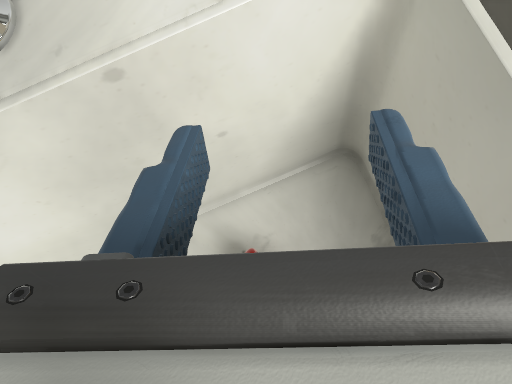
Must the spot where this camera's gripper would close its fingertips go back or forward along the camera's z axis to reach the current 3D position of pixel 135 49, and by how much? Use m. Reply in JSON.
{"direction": "forward", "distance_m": 0.096}

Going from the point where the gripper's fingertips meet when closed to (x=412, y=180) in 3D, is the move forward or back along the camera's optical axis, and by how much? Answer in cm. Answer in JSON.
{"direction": "back", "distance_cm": 4.9}

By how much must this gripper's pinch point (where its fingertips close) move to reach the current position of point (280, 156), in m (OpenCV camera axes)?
(0.017, -0.022, 0.334)

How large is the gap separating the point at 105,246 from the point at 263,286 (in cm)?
5.2

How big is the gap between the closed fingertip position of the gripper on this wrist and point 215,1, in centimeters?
14.1

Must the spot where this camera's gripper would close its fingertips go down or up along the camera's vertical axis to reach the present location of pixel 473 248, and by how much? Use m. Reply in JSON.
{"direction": "down", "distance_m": 0.029}

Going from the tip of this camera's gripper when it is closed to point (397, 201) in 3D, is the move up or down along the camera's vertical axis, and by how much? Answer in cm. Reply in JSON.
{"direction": "down", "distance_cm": 2.2}

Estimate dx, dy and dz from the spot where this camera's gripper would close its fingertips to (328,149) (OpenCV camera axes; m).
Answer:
(0.079, -0.034, 0.373)

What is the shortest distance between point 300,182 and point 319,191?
27 mm

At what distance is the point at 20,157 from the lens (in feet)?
1.020

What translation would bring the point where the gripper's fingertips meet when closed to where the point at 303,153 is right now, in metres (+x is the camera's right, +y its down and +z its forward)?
(0.046, -0.027, 0.353)

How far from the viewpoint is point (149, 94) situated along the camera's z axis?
0.301 m

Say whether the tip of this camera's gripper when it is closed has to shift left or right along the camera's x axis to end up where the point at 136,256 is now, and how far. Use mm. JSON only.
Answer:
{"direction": "left", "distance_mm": 40}

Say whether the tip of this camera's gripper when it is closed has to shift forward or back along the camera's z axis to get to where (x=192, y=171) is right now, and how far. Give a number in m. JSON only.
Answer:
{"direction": "back", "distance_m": 0.021}

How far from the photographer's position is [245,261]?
78mm

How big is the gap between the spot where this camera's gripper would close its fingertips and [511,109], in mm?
150

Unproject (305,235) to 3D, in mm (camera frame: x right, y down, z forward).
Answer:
(61, 54, 528)

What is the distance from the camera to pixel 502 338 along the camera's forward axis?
6.0 cm

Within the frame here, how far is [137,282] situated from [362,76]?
1.161 feet

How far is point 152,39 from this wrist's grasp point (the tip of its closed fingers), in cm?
14.1
